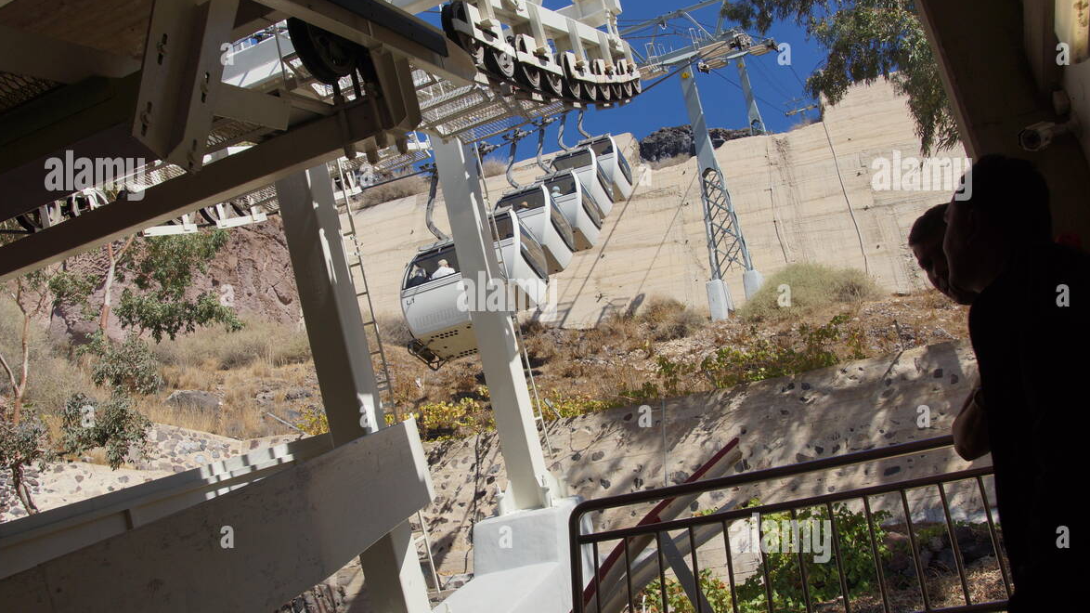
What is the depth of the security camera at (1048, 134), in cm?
353.7
